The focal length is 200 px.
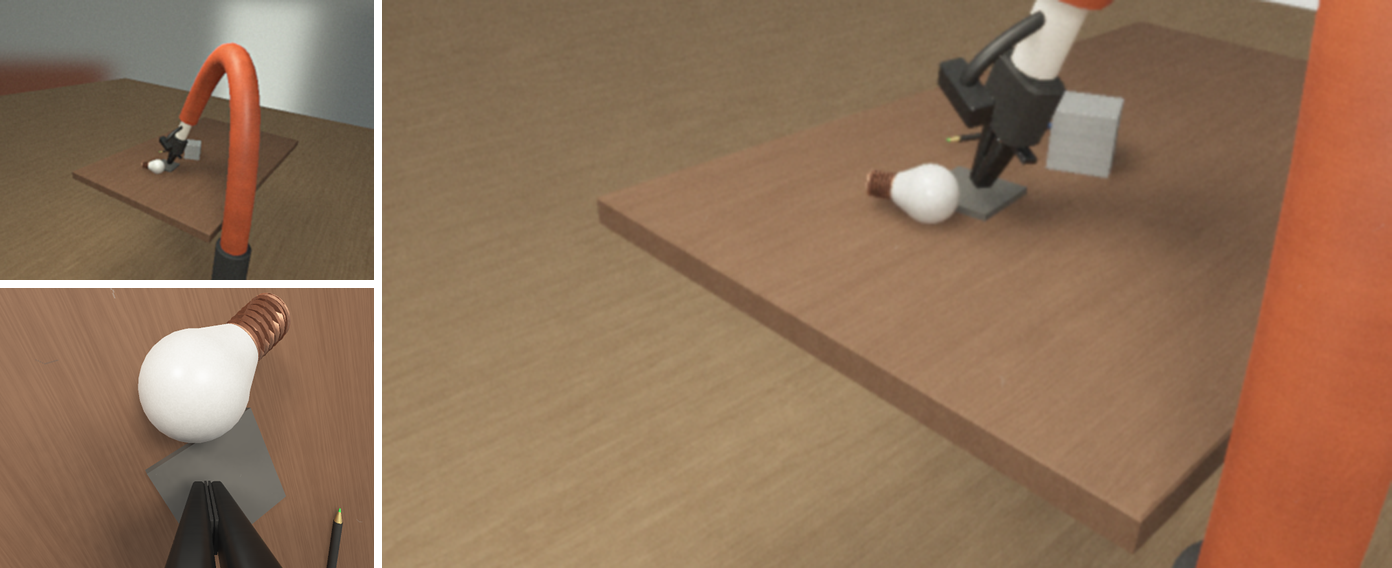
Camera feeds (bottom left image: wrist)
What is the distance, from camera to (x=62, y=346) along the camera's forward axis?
0.10 meters

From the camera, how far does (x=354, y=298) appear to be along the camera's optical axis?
161mm

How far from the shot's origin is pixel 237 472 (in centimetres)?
13.6

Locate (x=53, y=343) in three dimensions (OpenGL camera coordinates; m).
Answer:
(-0.064, 0.040, -0.100)

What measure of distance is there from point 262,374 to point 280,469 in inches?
3.00

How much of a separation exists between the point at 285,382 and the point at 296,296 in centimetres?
5.9

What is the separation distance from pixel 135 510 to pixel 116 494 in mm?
16

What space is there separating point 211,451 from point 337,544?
16.8cm

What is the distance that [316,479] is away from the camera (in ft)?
0.57

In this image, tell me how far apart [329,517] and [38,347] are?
0.26 metres

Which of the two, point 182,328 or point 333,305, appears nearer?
point 182,328

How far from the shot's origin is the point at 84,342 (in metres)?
0.10

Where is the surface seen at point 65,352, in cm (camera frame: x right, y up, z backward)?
(-6.0, 3.7, -10.2)

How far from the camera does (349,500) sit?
0.19m

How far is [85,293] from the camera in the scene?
0.333ft

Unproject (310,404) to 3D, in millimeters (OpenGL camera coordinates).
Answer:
(100, 19, -160)

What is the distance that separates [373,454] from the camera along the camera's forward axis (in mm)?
197

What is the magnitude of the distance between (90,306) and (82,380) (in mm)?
37

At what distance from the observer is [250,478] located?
0.462ft
